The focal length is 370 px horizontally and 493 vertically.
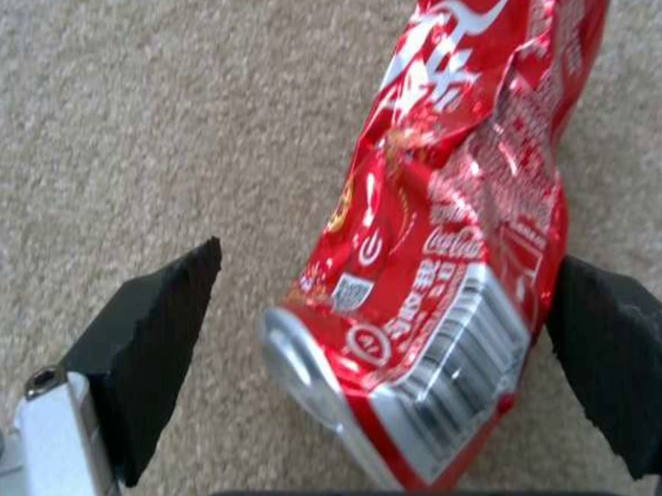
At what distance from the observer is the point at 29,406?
0.220 ft

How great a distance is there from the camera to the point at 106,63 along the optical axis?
0.169 meters

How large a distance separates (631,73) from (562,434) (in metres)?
0.116

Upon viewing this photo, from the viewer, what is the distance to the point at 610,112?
14.6 cm

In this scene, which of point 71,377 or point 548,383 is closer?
point 71,377

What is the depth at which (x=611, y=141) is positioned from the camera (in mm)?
143

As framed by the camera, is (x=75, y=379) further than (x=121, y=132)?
No

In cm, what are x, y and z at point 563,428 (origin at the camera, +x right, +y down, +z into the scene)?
(7.7, 4.5, 11.9)

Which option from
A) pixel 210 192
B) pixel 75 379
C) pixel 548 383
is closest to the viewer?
pixel 75 379

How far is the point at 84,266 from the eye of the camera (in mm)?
144

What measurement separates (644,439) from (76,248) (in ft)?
0.599

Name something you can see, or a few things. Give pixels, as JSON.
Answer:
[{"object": "crushed red can", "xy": [447, 237]}]

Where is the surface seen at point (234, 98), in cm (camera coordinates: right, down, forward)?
(-4.1, -4.8, 15.9)

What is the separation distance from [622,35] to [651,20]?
0.014m

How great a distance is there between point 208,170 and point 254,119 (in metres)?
0.024

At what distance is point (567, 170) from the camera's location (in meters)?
0.141

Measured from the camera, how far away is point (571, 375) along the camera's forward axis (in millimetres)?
98

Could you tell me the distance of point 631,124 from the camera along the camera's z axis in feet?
0.473
